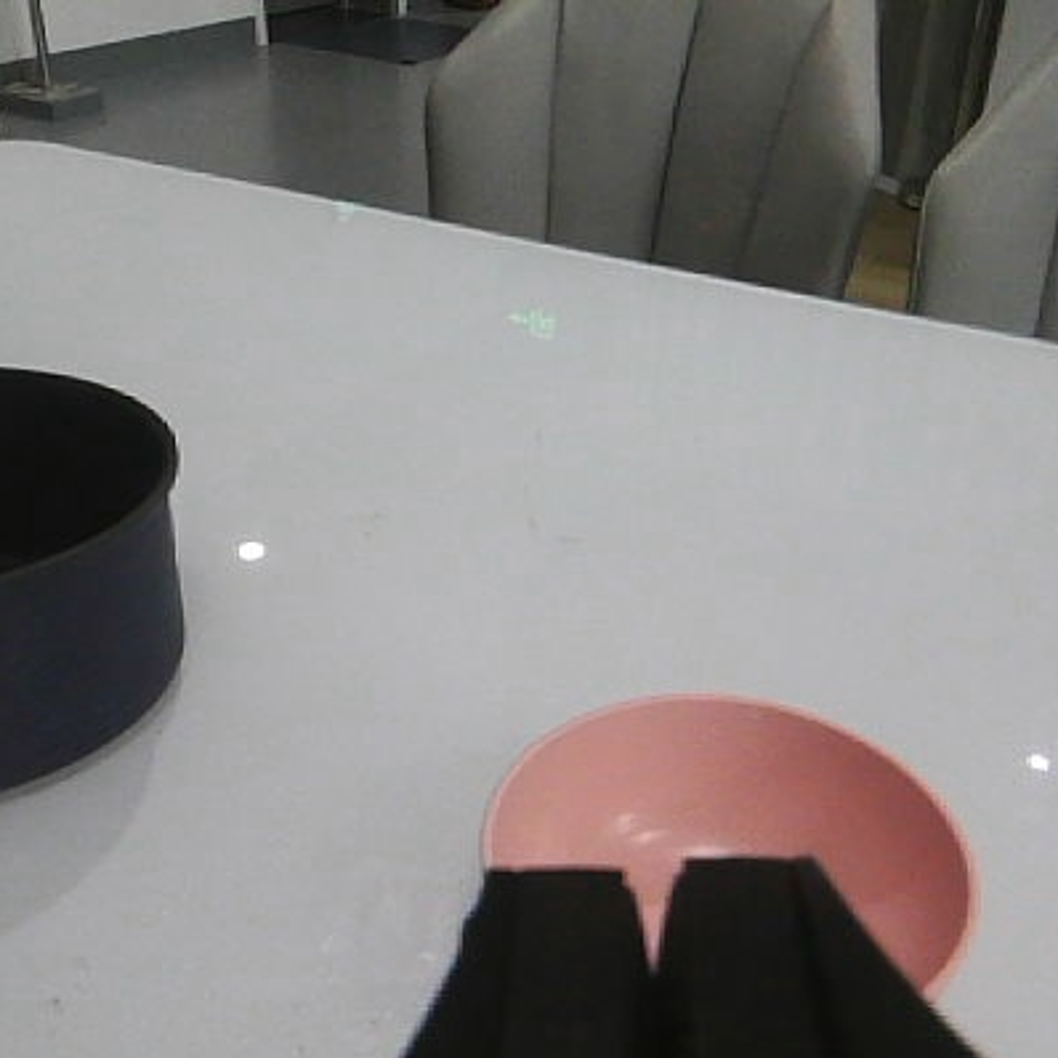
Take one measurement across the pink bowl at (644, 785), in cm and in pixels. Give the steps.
Physical size ~ 13.1 cm
Opposite edges: (498, 794), (968, 866)
Apparent size = sqrt((968 - 498)**2 + (866 - 794)**2) = 475 px
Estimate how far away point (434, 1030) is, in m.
0.085
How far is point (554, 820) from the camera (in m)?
0.387
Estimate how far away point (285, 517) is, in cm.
59.6
